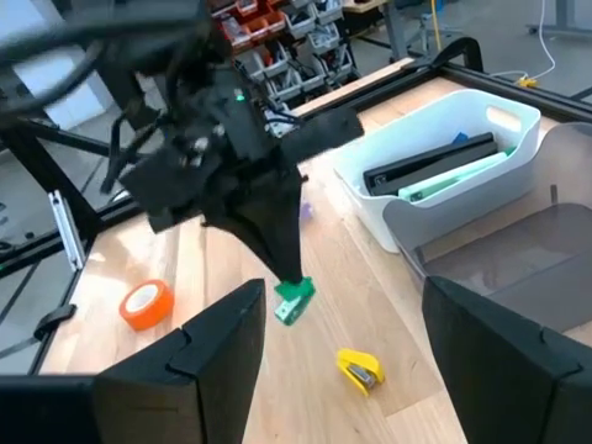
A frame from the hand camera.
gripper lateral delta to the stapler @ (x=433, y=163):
Right by 13 centimeters
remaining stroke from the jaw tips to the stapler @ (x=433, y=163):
35 centimeters
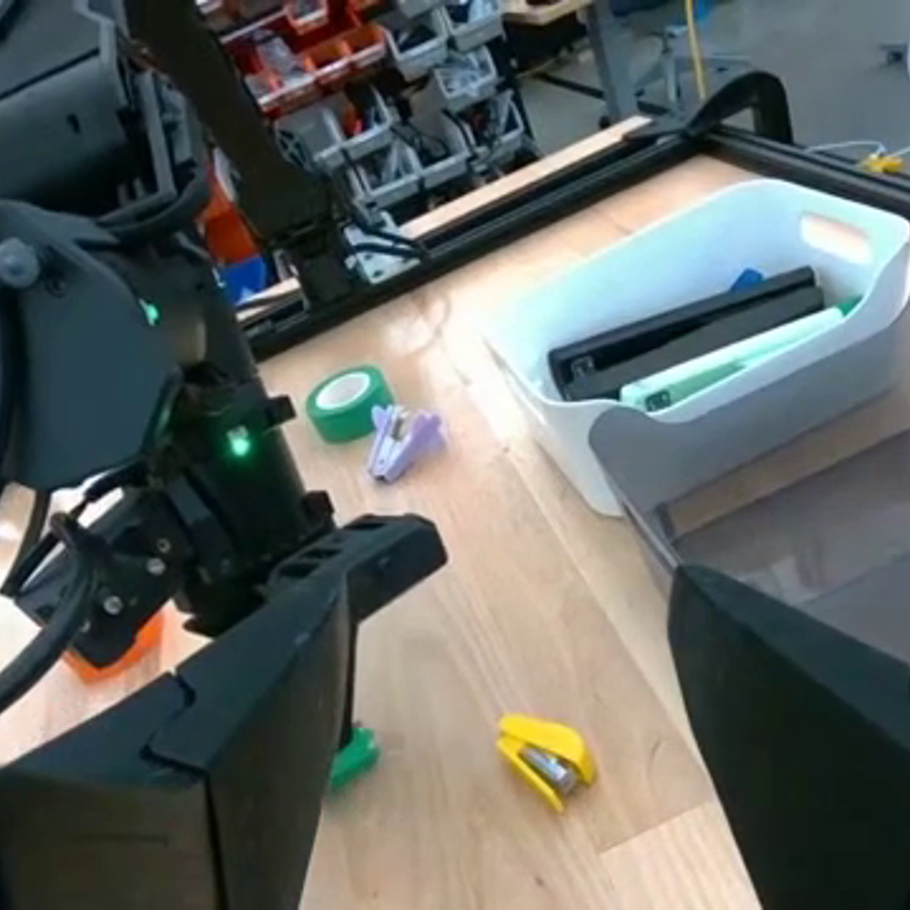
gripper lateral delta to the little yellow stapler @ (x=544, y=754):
Right by 3 centimeters
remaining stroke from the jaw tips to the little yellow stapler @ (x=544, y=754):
16 centimeters
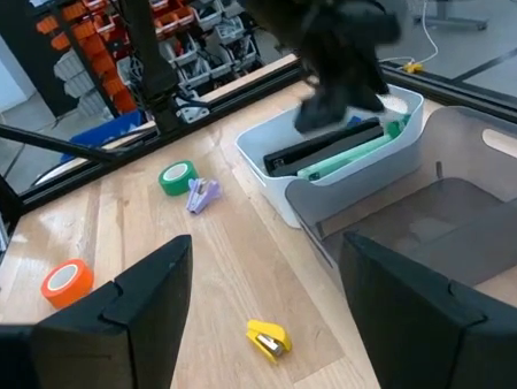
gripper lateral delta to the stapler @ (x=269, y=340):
Right by 2 centimeters
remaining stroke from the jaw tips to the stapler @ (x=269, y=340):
15 centimeters
